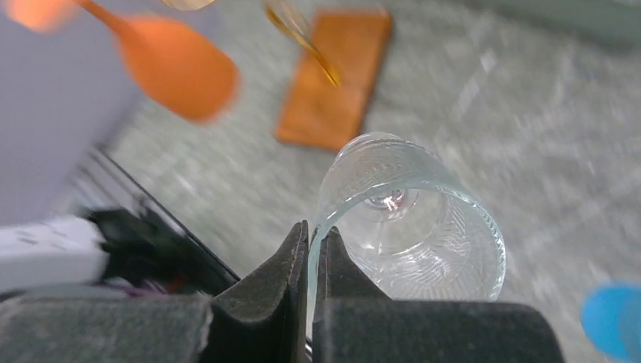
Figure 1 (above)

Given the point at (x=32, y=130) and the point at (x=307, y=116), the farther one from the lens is the point at (x=32, y=130).
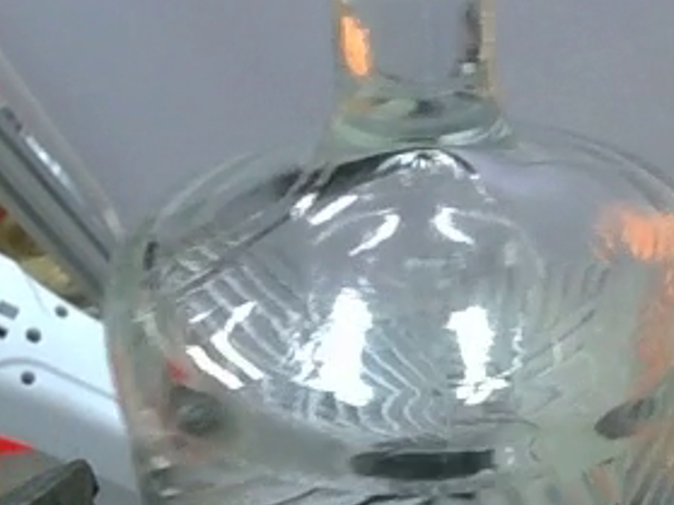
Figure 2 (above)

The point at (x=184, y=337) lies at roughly 4 in from the camera.
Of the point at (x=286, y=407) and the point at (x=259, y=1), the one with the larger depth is the point at (x=259, y=1).
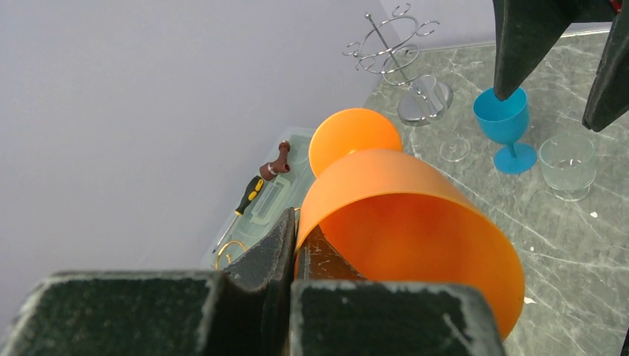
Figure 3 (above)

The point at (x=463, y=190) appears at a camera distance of 27 in.
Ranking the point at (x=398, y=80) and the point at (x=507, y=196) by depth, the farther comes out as the point at (x=398, y=80).
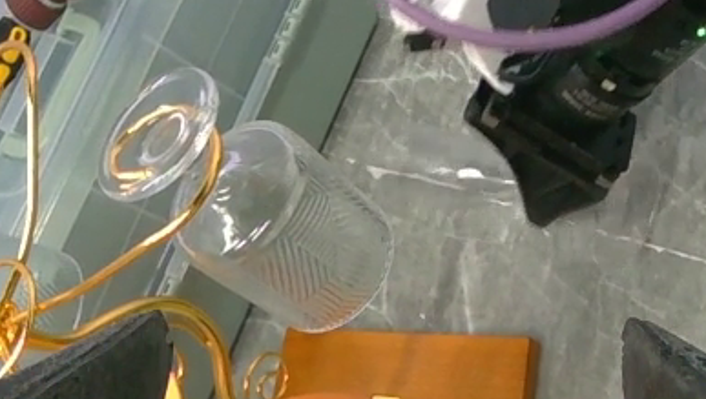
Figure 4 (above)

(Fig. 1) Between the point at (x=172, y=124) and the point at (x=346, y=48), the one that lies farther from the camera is the point at (x=172, y=124).
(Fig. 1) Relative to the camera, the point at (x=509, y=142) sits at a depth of 18 in.
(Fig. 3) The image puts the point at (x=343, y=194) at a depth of 4 in.
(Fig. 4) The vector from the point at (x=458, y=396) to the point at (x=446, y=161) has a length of 8 in.
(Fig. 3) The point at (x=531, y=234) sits 22 in from the camera.
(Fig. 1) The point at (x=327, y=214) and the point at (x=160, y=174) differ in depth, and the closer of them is the point at (x=327, y=214).
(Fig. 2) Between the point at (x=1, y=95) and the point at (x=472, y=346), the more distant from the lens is the point at (x=1, y=95).
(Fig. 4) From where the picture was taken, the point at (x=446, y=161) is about 25 in away.
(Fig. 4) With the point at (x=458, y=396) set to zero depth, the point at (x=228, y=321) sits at 6 in.
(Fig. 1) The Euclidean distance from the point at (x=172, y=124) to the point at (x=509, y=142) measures 21 in.
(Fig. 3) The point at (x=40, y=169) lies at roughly 22 in from the camera.
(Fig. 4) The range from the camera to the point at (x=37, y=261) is 21 in.
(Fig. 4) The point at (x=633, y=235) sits 20 in from the camera.
